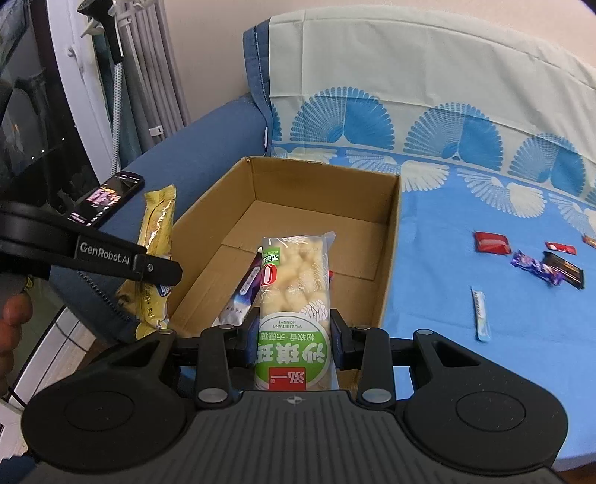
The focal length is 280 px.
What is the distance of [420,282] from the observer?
41.2 cm

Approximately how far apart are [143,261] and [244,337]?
0.099 meters

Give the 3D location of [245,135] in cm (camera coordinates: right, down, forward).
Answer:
(-11.9, -26.8, 61.3)

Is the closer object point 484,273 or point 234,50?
point 484,273

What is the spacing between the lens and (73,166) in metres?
0.937

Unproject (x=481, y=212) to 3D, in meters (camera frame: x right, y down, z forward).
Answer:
(0.408, -0.081, 0.511)

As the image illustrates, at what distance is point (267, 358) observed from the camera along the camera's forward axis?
0.369ft

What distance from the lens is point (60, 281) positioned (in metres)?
0.271

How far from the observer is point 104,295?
30.7cm

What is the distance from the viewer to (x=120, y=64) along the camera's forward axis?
21.57 inches

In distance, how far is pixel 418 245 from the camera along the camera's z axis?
0.469m

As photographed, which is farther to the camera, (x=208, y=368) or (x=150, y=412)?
(x=208, y=368)

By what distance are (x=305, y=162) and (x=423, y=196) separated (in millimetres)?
289

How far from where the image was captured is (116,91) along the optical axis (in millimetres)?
588

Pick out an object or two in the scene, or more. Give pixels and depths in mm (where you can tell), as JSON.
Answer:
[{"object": "green-label pastry pack", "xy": [294, 297], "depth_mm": 132}, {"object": "pale wall", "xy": [497, 9]}]

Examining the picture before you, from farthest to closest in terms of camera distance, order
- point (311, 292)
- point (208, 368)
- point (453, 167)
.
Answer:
point (453, 167), point (311, 292), point (208, 368)

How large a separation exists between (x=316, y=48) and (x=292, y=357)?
71.2 centimetres

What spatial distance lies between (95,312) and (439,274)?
1.702 ft
